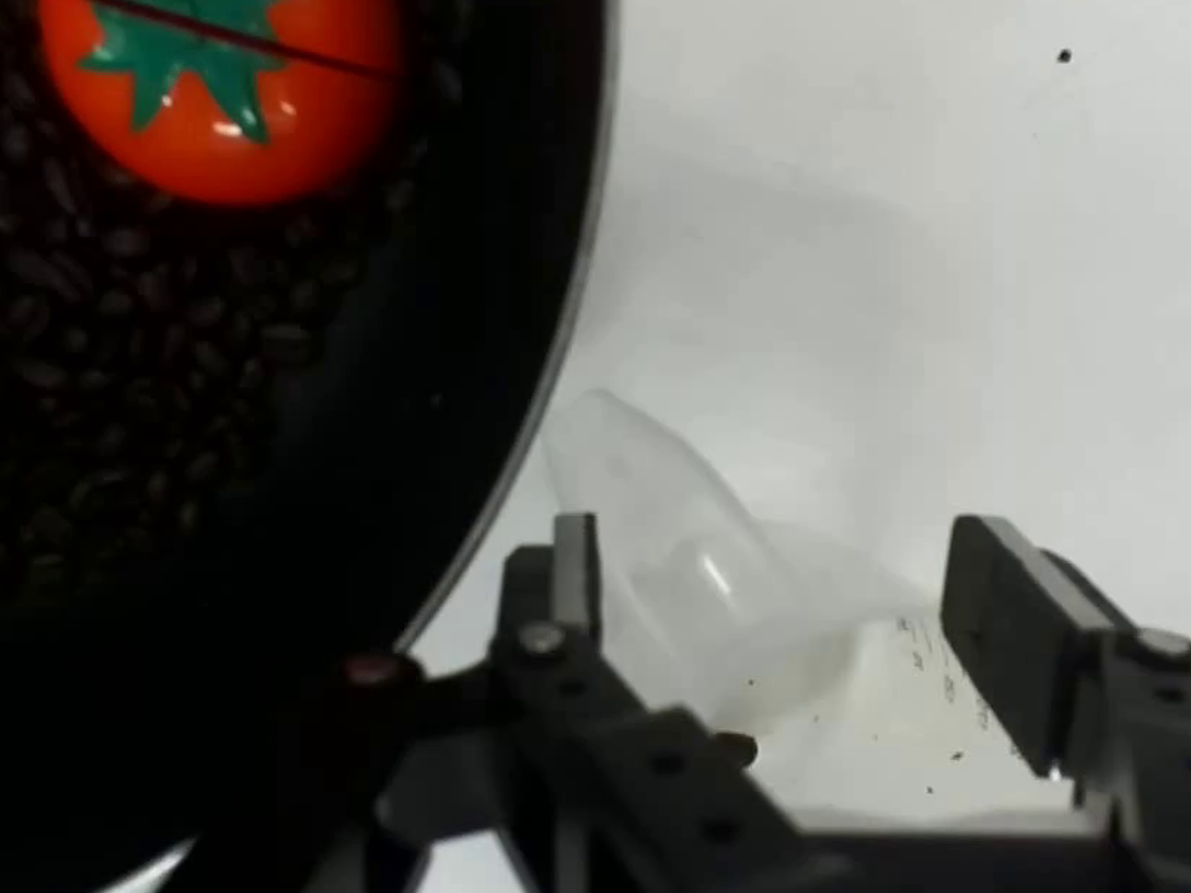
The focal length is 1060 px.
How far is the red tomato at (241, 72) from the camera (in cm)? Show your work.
Real size ≈ 5.8 cm
Opposite edges: (49, 72), (404, 72)
Size in the image = 404 - 49 = 355 px
Distance = focal length * real size / size in the image = 1060 * 5.8 / 355 = 17.3 cm
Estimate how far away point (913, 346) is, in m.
0.25
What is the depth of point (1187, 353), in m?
0.27
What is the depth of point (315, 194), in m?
0.21
